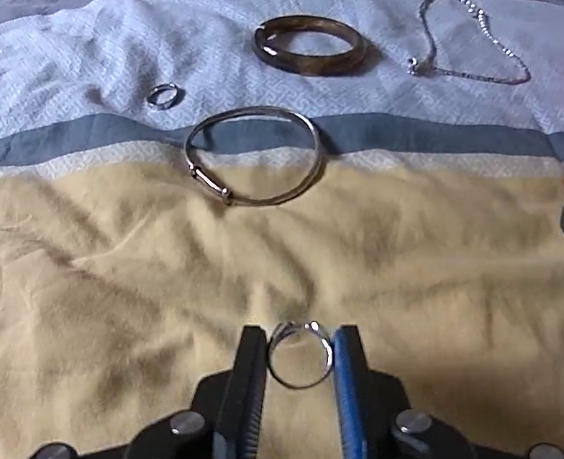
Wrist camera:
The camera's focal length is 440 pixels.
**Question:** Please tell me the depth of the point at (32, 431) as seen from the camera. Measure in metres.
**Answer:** 0.135 metres

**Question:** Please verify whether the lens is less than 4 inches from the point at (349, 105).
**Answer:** nope

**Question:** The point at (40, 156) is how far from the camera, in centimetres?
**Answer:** 22.0 centimetres

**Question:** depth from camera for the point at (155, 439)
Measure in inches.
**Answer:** 2.7 inches

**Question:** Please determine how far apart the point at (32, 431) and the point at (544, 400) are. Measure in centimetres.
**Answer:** 19.7 centimetres

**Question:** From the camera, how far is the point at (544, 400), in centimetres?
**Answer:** 14.1 centimetres

